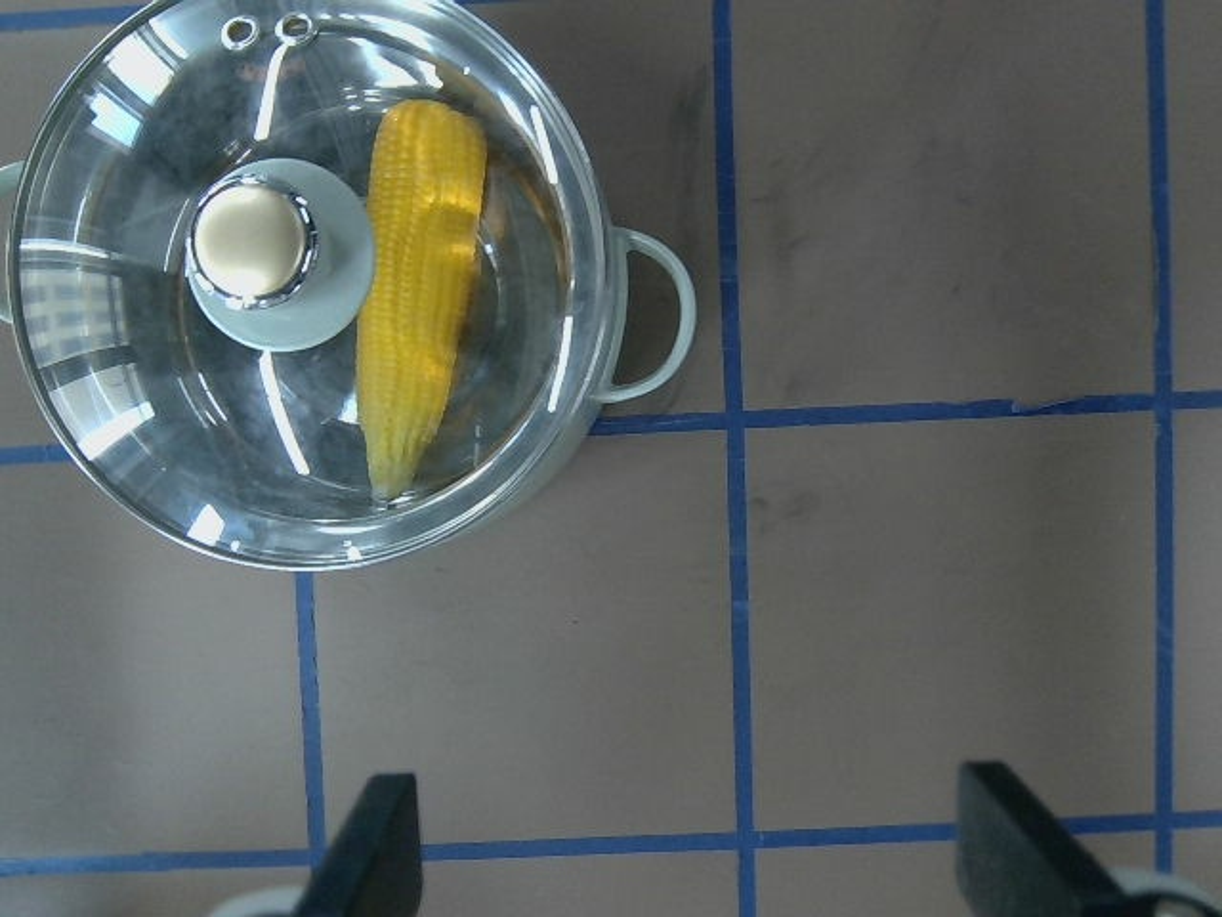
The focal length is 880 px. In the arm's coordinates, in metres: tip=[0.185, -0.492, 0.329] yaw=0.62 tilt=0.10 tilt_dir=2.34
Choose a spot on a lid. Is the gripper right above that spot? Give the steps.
Lid: at (218, 428)
Spot straight below the gripper: (649, 564)
Error right in the picture ≈ -0.201 m
Error up in the picture ≈ 0.076 m
Picture right, in the arm's axes = (cos(yaw), sin(yaw)) = (cos(0.62), sin(0.62)) = (0.814, 0.581)
Picture up, in the arm's axes = (-sin(yaw), cos(yaw)) = (-0.581, 0.814)
Move = error right × picture right + error up × picture up = -0.201 × (0.814, 0.581) + 0.076 × (-0.581, 0.814) = (-0.208, -0.055) m
Target = tip + move = (0.185, -0.492) + (-0.208, -0.055) = (-0.023, -0.547) m
Length of the move = √((-0.208)² + (-0.055)²) = 0.215 m
Lined up (within 0.02 m)? 0.215 ≥ 0.02, so no
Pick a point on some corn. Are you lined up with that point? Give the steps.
Corn: at (430, 151)
Spot straight below the gripper: (649, 564)
Error right in the picture ≈ -0.094 m
Error up in the picture ≈ 0.194 m
Picture right, in the arm's axes = (cos(yaw), sin(yaw)) = (cos(0.62), sin(0.62)) = (0.814, 0.581)
Picture up, in the arm's axes = (-sin(yaw), cos(yaw)) = (-0.581, 0.814)
Move = error right × picture right + error up × picture up = -0.094 × (0.814, 0.581) + 0.194 × (-0.581, 0.814) = (-0.189, 0.103) m
Target = tip + move = (0.185, -0.492) + (-0.189, 0.103) = (-0.004, -0.389) m
Length of the move = √((-0.189)² + 0.103²) = 0.215 m
Lined up (within 0.02 m)? 0.215 ≥ 0.02, so no
